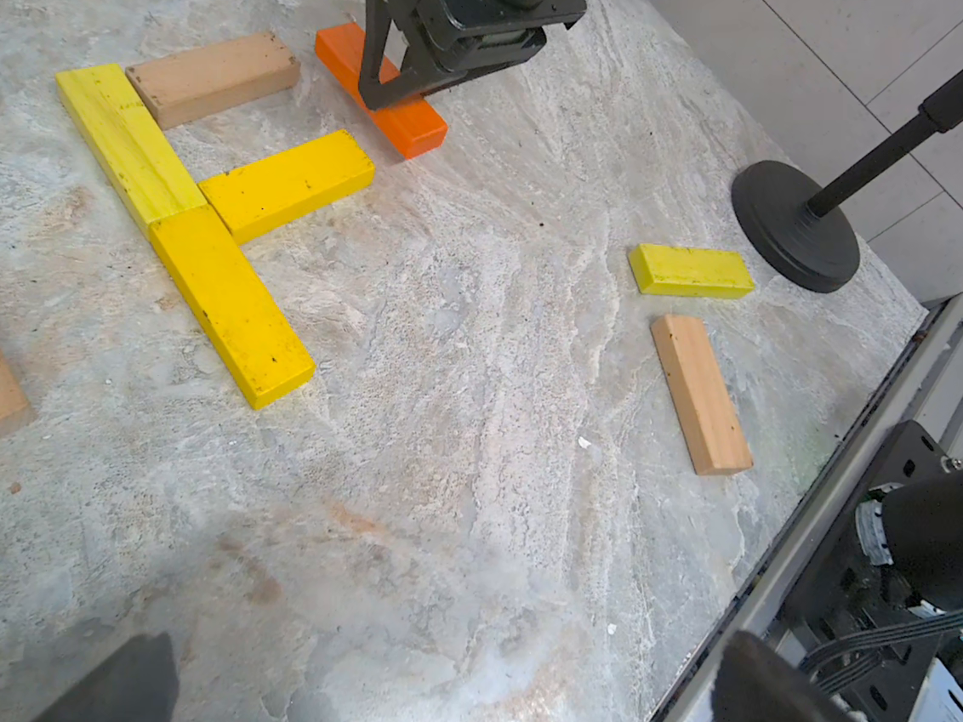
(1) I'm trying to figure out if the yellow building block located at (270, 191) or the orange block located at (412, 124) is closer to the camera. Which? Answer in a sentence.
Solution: When the yellow building block located at (270, 191) and the orange block located at (412, 124) are compared by distance to the camera, the closer is the yellow building block.
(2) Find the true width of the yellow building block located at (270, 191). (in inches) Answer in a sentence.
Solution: To fit around the yellow building block located at (270, 191), the fingers should spread 1.3in.
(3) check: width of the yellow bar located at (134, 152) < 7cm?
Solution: yes
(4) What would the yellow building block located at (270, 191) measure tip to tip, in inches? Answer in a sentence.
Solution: A ruler laid along the yellow building block located at (270, 191) would read about 3.3in.
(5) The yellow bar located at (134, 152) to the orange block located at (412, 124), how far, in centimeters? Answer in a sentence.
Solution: Between the yellow bar located at (134, 152) and the orange block located at (412, 124), the distance is 14.3cm.
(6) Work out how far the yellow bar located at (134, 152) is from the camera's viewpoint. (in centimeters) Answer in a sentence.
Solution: Along the camera's viewing axis, the yellow bar located at (134, 152) is 26.4cm out.
